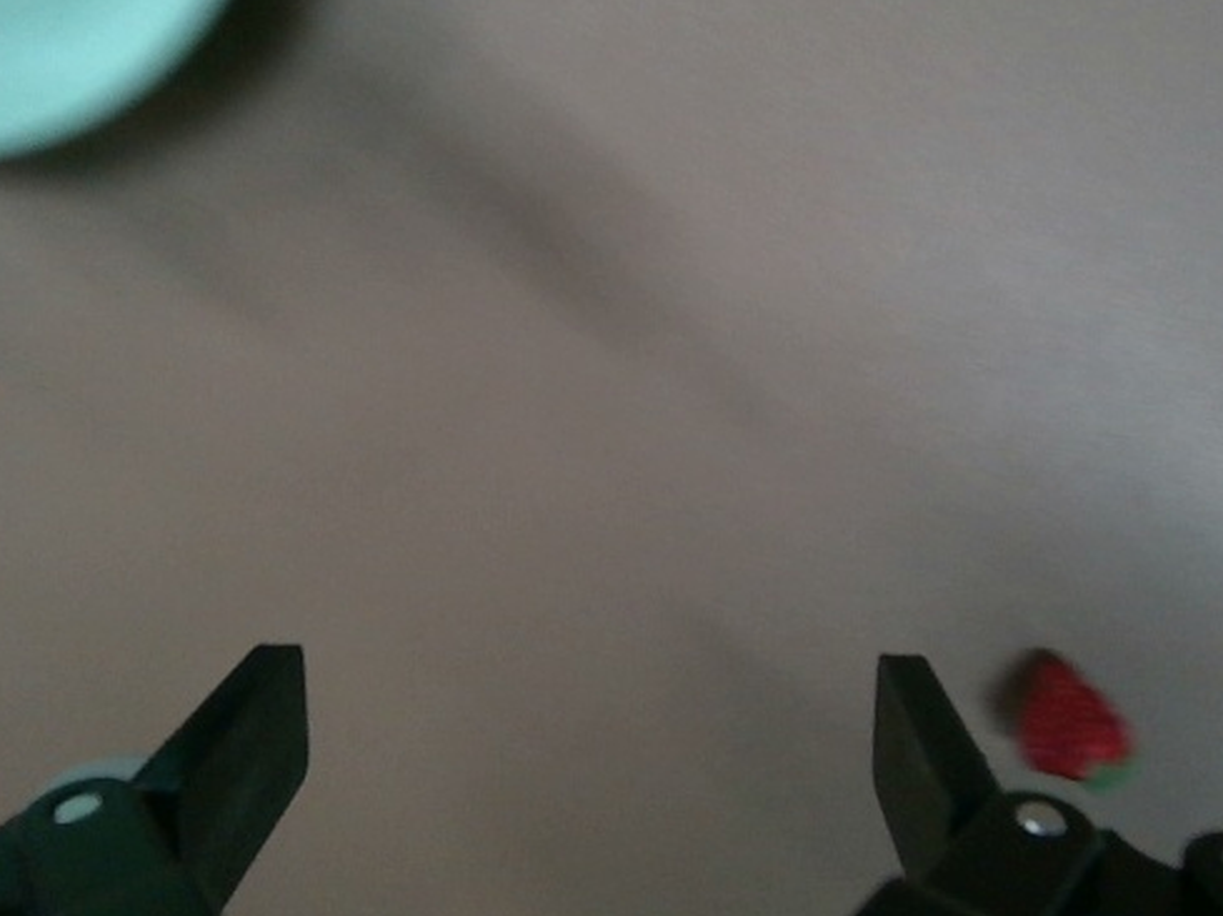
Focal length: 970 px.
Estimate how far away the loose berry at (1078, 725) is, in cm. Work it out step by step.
True size ~ 2.7 cm
Endpoints: (1063, 776), (1090, 685)
Apparent size = sqrt((1090 - 1063)**2 + (776 - 685)**2) = 95 px
Depth = focal length * true size / apparent size = 970 * 2.7 / 95 = 27.6 cm
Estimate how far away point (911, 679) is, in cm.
13.9
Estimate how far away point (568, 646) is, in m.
0.304
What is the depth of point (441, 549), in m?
0.296
